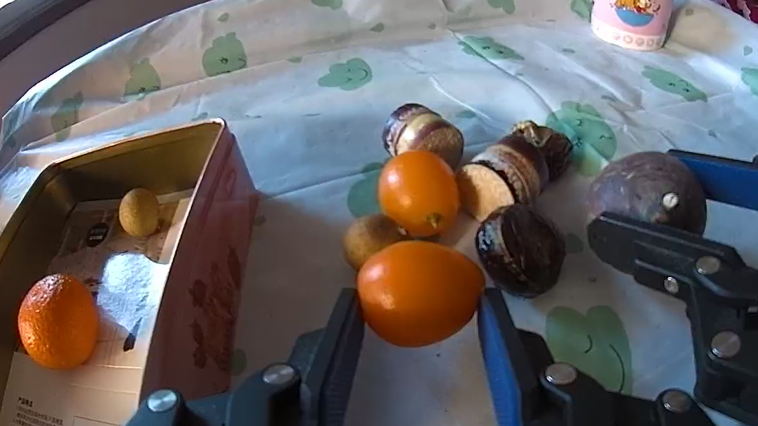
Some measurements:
Q1. narrower than 0.08 metres, the orange at (x=418, y=289)? Reply YES or NO.
A1. YES

Q2. I'd like the distance from the camera to the orange at (x=418, y=289).
A2. 0.107 metres

